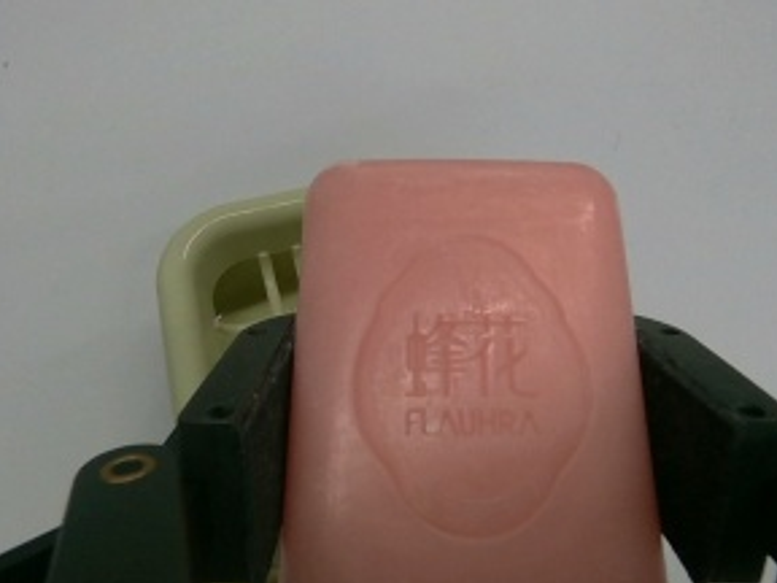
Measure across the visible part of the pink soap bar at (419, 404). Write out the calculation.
Actual span ≈ 4.8 cm
Edges: (292, 404), (640, 404)
Span in pixels = 640 − 292 = 348 px
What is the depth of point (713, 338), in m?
0.171
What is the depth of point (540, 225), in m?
0.086
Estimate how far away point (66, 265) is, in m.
0.169
